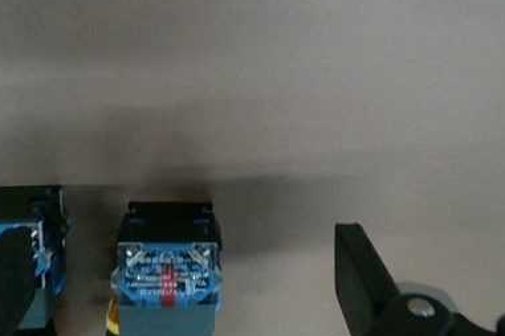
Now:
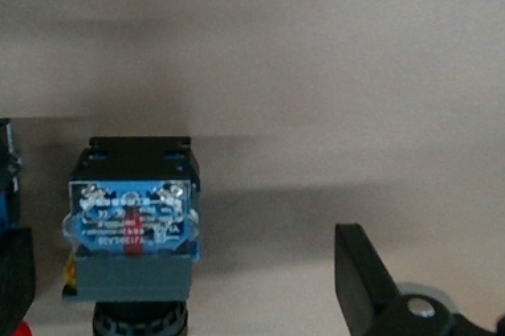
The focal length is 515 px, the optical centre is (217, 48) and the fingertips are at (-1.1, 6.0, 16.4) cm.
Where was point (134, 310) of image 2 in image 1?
out of view
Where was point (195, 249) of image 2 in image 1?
[217, 298]
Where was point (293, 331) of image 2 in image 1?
out of view
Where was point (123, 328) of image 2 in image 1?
out of view
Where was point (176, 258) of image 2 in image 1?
[202, 307]
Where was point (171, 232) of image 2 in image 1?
[199, 285]
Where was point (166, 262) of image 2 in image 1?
[194, 311]
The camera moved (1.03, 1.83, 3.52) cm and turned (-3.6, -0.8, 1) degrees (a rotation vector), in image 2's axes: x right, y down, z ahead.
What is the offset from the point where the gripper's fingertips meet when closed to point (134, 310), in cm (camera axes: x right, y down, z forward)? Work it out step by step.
Match in image 1: out of view, so can't triangulate
Estimated depth: about 15.0 cm
Right of the camera = (x - centre x) * depth / focal length = (134 - 217) * 15.0 / 515 = -2.4 cm
Down from the camera = (y - centre y) * depth / focal length = (310 - 48) * 15.0 / 515 = 7.6 cm
Offset = (right, down, depth) - fingertips = (-2.4, 7.6, 15.0) - (-1.1, 6.0, 16.4) = (-1.3, 1.6, -1.4) cm
Between the fingers? maybe
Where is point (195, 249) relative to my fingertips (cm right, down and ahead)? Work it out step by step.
Match in image 1: (217, 298)
Lens distortion: small
Without the rotation = (217, 298) rotated by (3.6, 0.8, -1) degrees = (228, 259)
Shift in x = 228 - 195 = 33 px
Pixels from centre = 228 - 217 = 11 px
Depth = (focal length * move right - pixels from centre * move ahead) / shift = (515 * 1.03 - 11 * 3.52) / 33 = (530.45 - 38.72) / 33 = 491.73 / 33 = 14.9 cm
Right of the camera = (x - centre x) * depth / focal length = (195 - 217) * 14.9 / 515 = -0.6 cm
Down from the camera = (y - centre y) * depth / focal length = (249 - 48) * 14.9 / 515 = 5.8 cm
Offset = (right, down, depth) - fingertips = (-0.6, 5.8, 14.9) - (-1.1, 6.0, 16.4) = (0.5, -0.2, -1.5) cm
Between the fingers? yes
